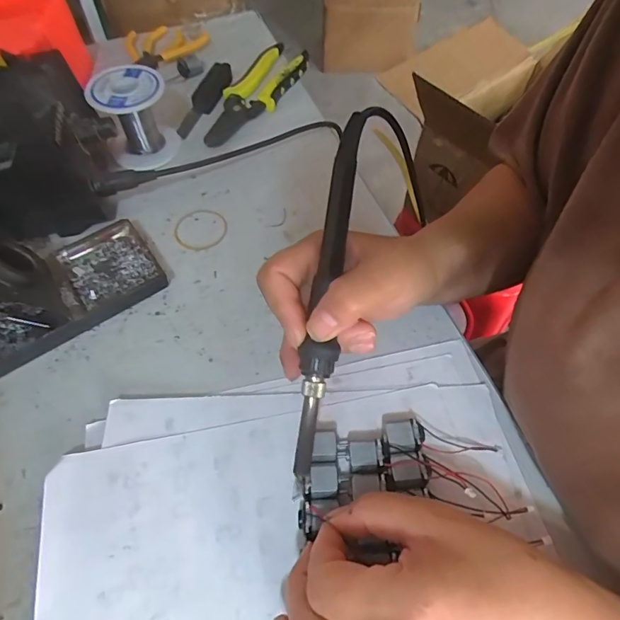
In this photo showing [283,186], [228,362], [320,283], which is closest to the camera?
[320,283]

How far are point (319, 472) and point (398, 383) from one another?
8.1 cm

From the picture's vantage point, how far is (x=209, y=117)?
17.31 inches

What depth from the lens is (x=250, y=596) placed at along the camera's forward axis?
23.9 centimetres

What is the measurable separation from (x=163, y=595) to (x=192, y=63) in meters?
0.485

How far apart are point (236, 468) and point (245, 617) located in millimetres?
76

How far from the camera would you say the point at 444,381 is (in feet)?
0.983

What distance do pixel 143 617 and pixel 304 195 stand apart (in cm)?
31.7

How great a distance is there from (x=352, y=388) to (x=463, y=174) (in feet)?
1.570

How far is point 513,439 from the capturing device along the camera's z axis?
0.282 meters

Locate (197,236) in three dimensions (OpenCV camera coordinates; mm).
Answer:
(-94, -61, 373)

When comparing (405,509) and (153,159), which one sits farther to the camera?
(153,159)

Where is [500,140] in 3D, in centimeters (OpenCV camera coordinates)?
(15.7, -14.0, 36.9)

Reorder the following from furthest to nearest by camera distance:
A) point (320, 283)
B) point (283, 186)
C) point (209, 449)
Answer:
point (283, 186) → point (209, 449) → point (320, 283)

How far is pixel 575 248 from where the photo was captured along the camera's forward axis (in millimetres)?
221

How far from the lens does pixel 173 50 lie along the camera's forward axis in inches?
19.10

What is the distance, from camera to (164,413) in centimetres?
28.9

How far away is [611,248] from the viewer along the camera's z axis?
20.4 cm

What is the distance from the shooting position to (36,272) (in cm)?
29.5

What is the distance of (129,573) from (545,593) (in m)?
0.204

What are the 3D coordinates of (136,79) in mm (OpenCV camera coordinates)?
(-149, -197, 383)

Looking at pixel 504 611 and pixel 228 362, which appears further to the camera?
pixel 228 362

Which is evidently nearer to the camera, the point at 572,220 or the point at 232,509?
the point at 572,220
